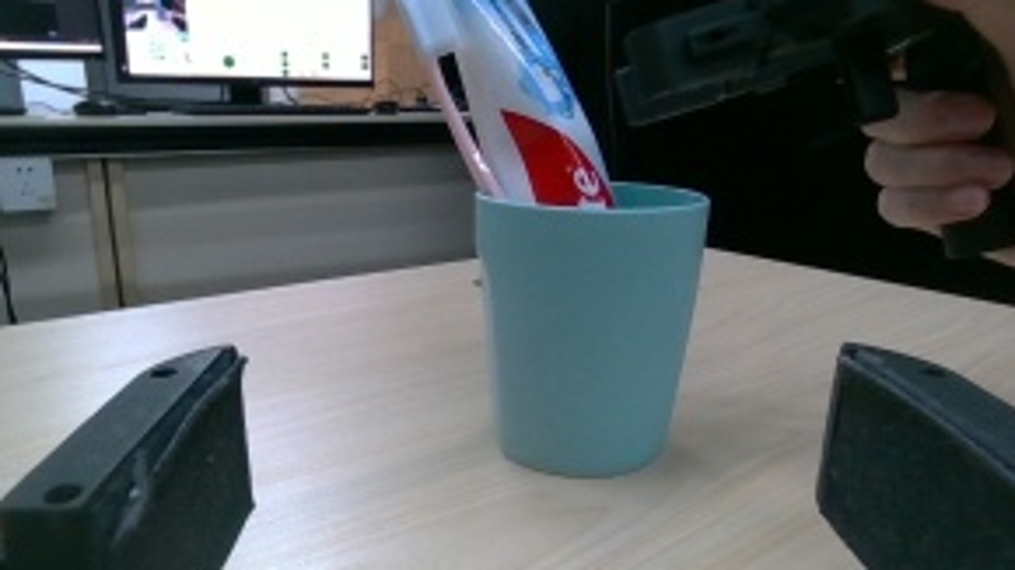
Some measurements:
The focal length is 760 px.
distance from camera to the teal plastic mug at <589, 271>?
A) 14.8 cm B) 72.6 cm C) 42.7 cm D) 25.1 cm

D

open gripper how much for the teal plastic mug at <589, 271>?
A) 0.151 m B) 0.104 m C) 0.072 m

C

